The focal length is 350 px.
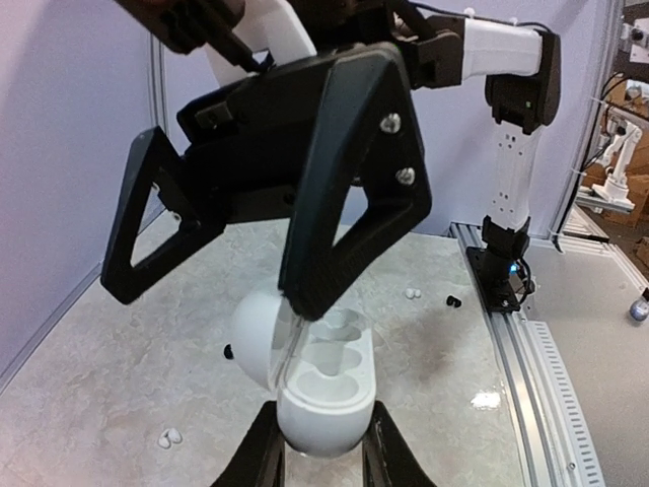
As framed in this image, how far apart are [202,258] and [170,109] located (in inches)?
15.70

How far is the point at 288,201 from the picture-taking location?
0.161m

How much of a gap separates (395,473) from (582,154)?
34.59 inches

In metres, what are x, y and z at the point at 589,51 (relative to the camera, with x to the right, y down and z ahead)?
(0.602, -0.421, 0.533)

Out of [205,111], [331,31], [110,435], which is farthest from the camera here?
[110,435]

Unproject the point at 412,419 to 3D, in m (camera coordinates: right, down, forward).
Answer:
(0.111, 0.223, 0.376)

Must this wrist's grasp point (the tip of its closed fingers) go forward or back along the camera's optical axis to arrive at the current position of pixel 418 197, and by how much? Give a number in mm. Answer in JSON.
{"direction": "forward", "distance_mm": 28}

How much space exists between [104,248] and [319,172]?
0.709 meters

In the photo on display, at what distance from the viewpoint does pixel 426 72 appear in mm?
205

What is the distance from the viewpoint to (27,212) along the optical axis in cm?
41.0

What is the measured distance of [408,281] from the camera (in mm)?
615

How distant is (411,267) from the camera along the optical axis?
65.0cm

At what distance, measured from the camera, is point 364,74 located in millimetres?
93

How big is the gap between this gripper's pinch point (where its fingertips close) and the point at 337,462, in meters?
0.305

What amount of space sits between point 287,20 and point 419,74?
11.7 centimetres

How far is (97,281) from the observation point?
1.791 feet

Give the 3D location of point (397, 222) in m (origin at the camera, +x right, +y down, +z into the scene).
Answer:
(0.025, -0.005, 0.115)

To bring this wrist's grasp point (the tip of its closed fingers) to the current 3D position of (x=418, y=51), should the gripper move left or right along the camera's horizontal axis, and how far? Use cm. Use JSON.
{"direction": "right", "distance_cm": 6.0}

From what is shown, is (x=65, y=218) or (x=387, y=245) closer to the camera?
(x=387, y=245)

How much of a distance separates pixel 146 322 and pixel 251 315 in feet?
1.604

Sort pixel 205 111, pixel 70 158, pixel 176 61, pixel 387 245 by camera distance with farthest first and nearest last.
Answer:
pixel 176 61, pixel 70 158, pixel 205 111, pixel 387 245

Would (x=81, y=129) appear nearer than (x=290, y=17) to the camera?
No

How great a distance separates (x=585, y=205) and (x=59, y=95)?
5.196ft

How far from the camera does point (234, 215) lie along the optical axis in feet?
0.586

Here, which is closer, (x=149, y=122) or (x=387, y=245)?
(x=387, y=245)

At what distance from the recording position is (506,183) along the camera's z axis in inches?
18.64

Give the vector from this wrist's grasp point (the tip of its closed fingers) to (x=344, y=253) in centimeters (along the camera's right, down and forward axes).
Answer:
(0.6, -4.9, 0.3)
